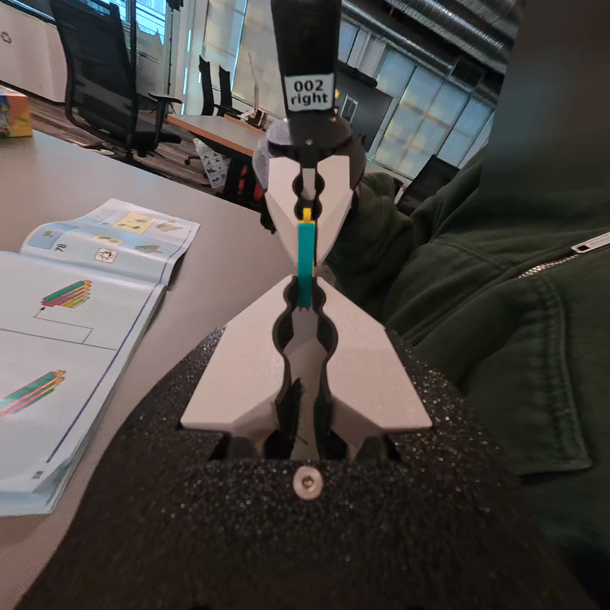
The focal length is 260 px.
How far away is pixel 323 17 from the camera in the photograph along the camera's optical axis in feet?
0.543

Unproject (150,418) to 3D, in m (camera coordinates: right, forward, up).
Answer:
(-0.039, 0.065, -0.029)

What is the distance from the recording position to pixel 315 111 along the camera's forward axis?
0.753 ft

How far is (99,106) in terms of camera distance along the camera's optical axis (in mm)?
1594

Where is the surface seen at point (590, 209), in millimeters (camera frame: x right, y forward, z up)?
(200, 179, 67)

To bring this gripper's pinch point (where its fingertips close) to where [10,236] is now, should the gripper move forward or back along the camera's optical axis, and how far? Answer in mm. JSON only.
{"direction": "forward", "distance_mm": 103}

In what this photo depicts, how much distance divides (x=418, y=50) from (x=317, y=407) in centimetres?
664.2

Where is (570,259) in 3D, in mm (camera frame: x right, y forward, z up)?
(175, 169, 30)

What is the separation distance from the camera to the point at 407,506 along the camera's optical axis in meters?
0.047

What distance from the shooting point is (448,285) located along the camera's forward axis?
225 millimetres

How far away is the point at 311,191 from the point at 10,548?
27.5 centimetres

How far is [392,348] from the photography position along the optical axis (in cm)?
8.7

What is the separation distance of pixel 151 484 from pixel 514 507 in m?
0.073

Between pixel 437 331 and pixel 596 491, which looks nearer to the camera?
pixel 596 491

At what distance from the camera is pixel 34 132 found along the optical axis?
47.1 cm

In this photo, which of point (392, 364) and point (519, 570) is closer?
point (519, 570)

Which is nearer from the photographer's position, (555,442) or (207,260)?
(555,442)

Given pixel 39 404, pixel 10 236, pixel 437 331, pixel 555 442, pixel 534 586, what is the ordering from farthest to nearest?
pixel 10 236 → pixel 437 331 → pixel 39 404 → pixel 555 442 → pixel 534 586

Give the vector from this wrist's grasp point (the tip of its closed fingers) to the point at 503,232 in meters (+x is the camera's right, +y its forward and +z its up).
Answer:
(0.178, 0.077, 0.050)

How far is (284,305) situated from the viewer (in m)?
0.108

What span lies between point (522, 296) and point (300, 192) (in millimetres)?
170

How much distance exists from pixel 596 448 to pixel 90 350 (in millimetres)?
289

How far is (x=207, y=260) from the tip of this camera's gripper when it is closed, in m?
0.244

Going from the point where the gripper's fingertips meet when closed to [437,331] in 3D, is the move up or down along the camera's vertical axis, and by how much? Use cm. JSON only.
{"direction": "down", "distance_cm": 3.5}

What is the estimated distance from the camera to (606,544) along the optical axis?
0.088 meters

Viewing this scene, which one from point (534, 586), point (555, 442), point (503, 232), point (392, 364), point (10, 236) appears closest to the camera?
point (534, 586)

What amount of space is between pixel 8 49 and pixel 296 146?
15.635 feet
